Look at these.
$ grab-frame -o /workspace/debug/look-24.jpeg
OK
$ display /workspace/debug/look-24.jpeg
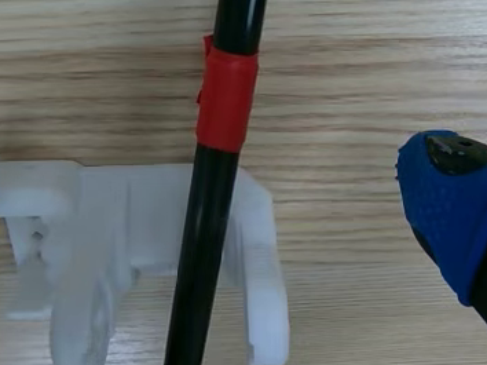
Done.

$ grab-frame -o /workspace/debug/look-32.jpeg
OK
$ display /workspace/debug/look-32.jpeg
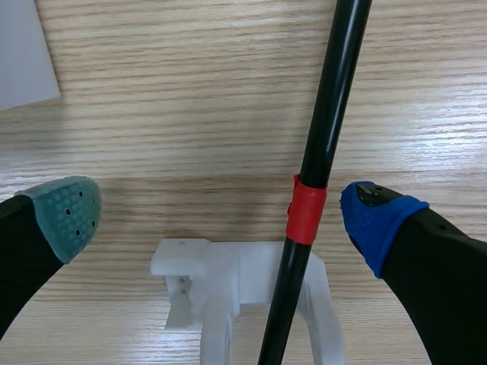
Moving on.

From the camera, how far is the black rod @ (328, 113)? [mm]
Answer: 111 mm
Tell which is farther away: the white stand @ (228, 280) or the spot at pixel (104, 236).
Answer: the spot at pixel (104, 236)
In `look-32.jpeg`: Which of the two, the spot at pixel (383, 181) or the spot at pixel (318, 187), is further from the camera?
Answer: the spot at pixel (383, 181)
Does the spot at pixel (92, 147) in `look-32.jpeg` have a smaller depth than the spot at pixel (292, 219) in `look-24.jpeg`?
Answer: yes
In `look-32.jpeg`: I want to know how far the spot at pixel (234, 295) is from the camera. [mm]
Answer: 143 mm
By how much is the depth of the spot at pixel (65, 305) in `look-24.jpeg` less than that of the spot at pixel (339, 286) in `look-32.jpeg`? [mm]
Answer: 40 mm
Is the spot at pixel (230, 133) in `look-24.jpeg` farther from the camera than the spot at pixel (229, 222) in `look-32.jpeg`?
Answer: no
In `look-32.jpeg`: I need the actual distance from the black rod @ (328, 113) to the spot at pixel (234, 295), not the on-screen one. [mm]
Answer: 94 mm
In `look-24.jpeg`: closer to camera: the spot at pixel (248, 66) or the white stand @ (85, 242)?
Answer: the spot at pixel (248, 66)
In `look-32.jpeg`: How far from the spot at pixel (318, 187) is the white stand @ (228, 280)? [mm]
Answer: 64 mm
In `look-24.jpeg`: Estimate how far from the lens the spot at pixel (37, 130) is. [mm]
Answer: 167 mm
